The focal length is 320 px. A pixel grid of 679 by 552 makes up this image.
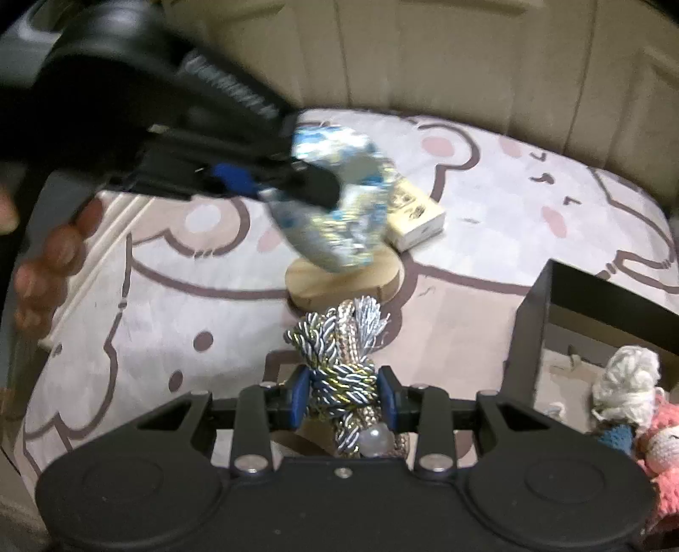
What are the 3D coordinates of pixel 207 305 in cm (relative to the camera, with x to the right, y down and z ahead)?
(-13.2, 1.1, 28.0)

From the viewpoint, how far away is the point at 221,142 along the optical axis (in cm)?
8.0

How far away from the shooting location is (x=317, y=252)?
0.554ft

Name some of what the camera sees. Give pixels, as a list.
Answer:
- knotted cord (339, 364)

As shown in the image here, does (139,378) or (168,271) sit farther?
(168,271)

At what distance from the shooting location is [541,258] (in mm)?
264

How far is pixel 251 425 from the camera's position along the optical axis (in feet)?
0.23

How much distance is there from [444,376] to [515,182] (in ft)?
0.84

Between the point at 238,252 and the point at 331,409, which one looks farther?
the point at 238,252

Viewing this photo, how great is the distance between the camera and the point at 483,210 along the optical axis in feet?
0.99

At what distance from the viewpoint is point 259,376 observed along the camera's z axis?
23.5 cm

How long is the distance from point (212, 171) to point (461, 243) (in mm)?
226

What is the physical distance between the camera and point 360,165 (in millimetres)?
174

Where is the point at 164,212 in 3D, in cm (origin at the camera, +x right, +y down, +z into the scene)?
(-26.3, -11.7, 39.0)

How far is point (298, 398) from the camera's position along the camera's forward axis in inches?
4.23

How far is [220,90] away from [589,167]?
0.48 metres

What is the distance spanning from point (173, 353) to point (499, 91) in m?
0.51

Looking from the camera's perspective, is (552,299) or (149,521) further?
(552,299)
